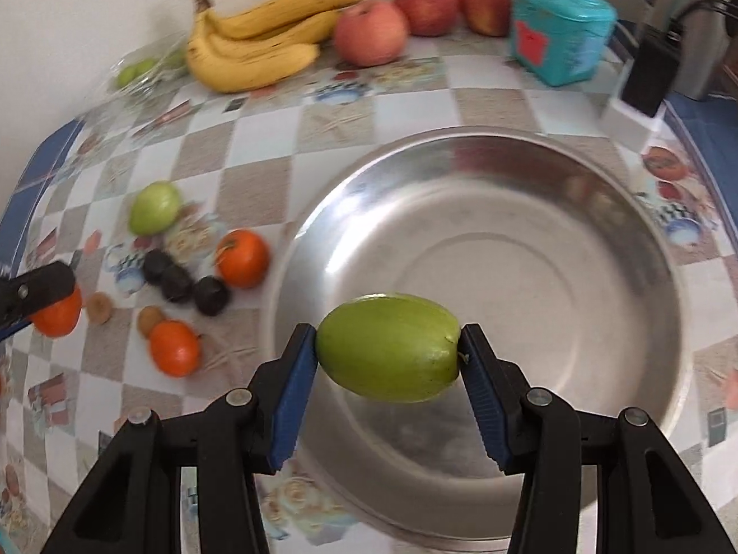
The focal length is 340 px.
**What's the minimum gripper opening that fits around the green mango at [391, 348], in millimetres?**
About 49 mm

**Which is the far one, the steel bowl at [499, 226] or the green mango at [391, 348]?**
The steel bowl

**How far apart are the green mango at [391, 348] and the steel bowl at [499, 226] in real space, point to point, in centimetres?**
About 13.5 cm

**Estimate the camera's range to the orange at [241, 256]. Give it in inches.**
About 7.6 in

